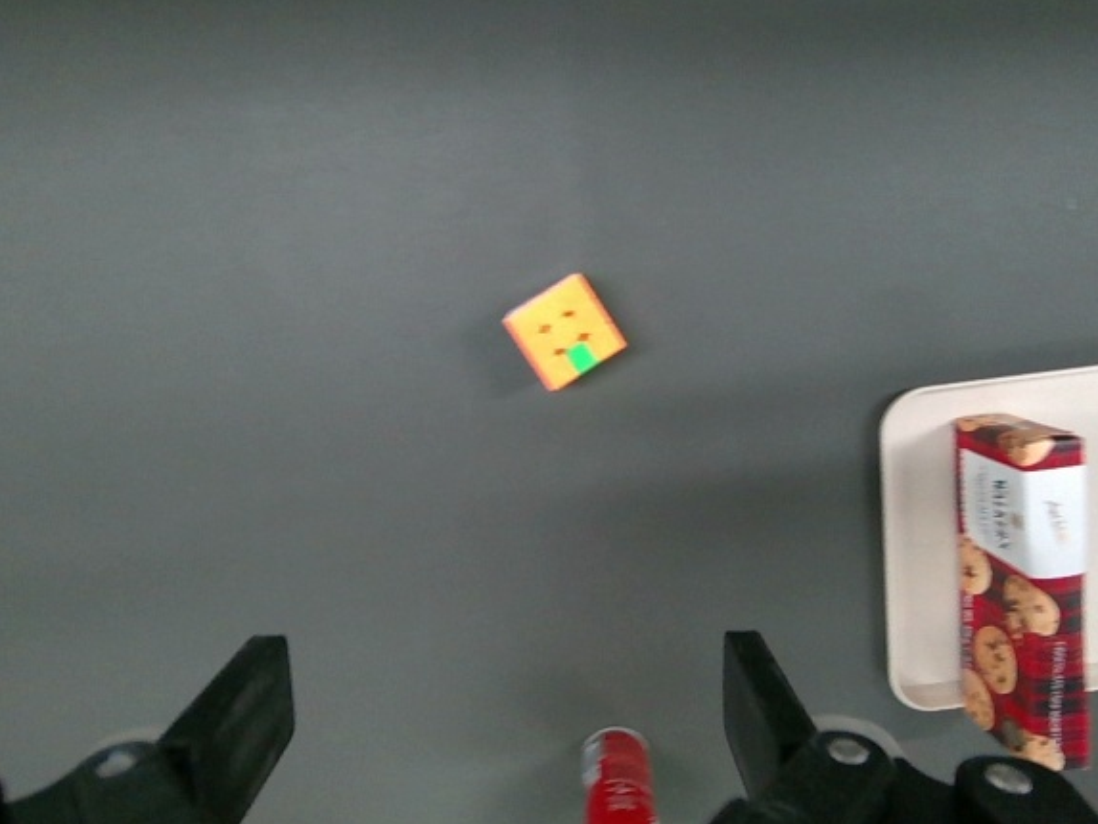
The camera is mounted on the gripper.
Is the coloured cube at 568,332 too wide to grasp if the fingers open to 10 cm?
no

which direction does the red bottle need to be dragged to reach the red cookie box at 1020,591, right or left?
right

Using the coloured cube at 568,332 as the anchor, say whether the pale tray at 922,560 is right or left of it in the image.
right

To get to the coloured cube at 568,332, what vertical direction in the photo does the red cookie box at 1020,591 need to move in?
up

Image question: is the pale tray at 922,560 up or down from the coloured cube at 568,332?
down

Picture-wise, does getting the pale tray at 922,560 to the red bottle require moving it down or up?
down

